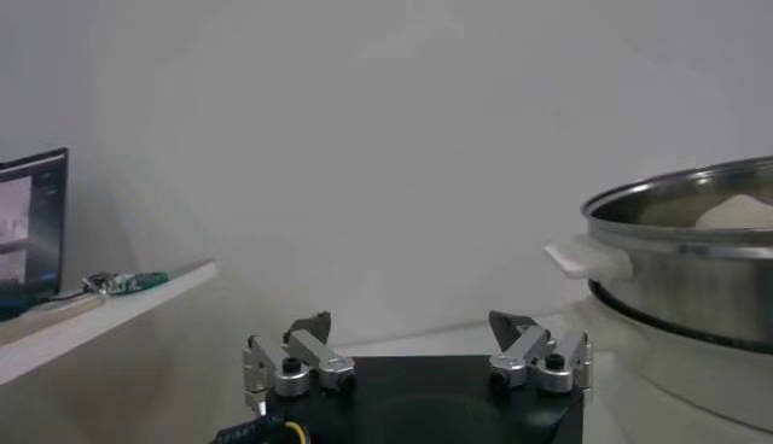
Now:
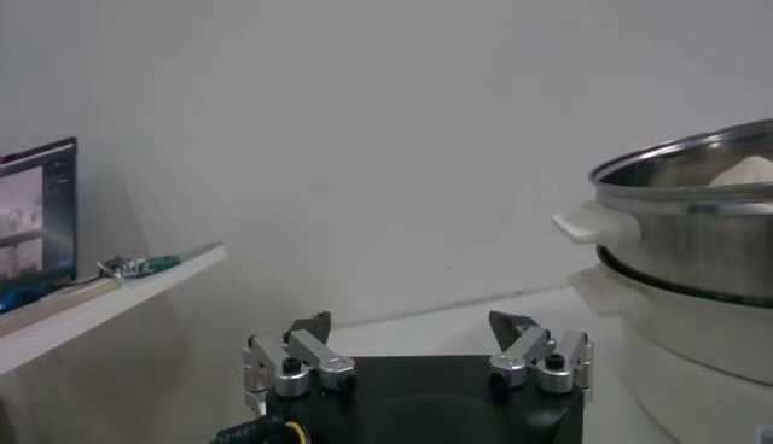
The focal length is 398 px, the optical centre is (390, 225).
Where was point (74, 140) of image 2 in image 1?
[65, 151]
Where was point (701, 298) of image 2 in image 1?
[691, 338]
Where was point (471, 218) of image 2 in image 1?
[464, 243]
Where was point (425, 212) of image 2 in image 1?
[418, 235]
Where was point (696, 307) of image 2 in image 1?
[686, 346]
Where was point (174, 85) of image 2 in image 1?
[171, 100]
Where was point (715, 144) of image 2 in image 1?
[703, 180]
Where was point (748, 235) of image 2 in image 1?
[737, 279]
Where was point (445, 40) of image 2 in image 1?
[442, 67]
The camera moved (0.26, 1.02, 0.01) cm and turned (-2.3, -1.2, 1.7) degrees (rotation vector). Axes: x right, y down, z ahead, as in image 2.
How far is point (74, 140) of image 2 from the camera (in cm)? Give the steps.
Same point in image 1: (65, 151)
Lens distortion: small
Corrected for the turn = (65, 151) rotated by (2.3, 1.2, -1.7) degrees = (74, 145)
Disparity in y = 145 - 140 = 5 px, too small to triangulate
Estimated depth ≈ 69.3 cm
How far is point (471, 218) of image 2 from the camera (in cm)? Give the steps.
Same point in image 1: (464, 243)
Lens distortion: small
Corrected for the turn = (464, 243) rotated by (2.3, 1.2, -1.7) degrees = (473, 225)
Disparity in y = 225 - 218 = 7 px, too small to triangulate
Estimated depth ≈ 66.3 cm
